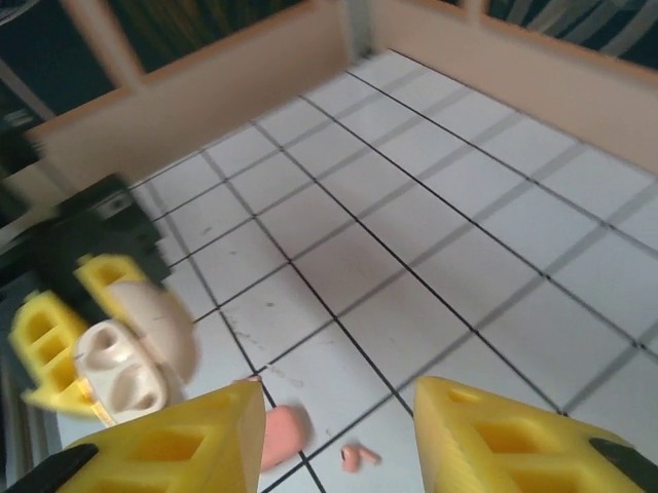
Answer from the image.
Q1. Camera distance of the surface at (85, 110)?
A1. 618 mm, roughly.

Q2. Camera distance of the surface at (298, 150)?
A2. 626 mm, roughly.

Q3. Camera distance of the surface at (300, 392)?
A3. 394 mm, roughly.

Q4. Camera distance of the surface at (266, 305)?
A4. 463 mm, roughly.

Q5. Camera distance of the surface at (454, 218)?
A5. 490 mm, roughly.

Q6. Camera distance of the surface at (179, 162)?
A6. 665 mm, roughly.

